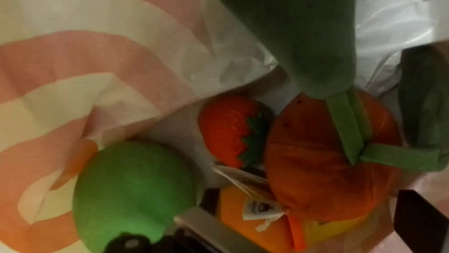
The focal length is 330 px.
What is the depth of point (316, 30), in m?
0.14
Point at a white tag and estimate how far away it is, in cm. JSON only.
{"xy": [256, 209], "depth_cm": 22.1}
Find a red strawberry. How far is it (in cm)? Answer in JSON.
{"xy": [223, 130], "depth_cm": 20.4}
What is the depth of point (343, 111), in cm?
15.8
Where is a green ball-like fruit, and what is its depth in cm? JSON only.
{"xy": [135, 192], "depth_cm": 20.4}
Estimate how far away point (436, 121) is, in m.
0.16
